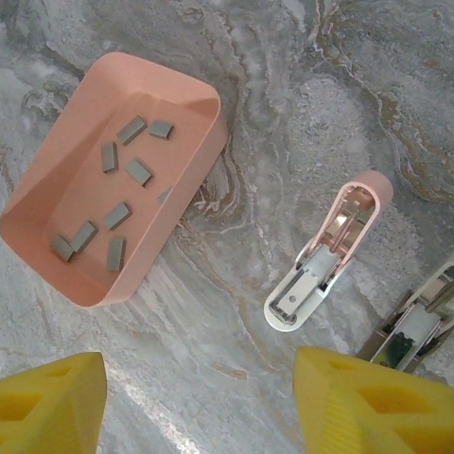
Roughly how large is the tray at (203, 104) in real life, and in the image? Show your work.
Real size ≈ 18.3 cm
Edge pixels: (49, 283), (177, 71)
Size in the image = √((177 − 49)² + (283 − 71)²) = 248 px
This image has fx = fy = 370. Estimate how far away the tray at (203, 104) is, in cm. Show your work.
Distance = focal length × real size ÷ size in the image = 370 × 18.3 ÷ 248 = 27.3 cm
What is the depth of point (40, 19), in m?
0.419
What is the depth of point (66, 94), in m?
0.373
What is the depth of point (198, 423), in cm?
24.8
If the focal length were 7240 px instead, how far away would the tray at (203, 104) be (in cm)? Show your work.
Distance = focal length × real size ÷ size in the image = 7240 × 18.3 ÷ 248 = 534.2 cm
